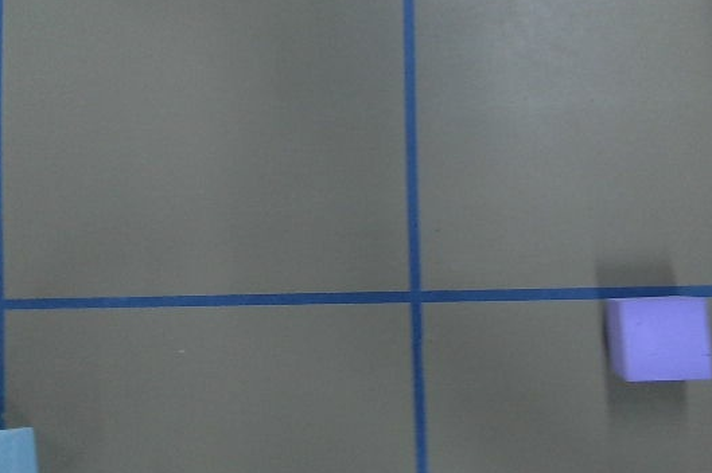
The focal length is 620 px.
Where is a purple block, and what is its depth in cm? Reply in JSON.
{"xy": [658, 336], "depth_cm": 46.0}
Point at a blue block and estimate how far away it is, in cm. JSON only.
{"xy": [12, 446], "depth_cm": 53.0}
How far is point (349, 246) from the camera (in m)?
0.544
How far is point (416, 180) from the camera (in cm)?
54.1
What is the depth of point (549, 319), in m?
0.524
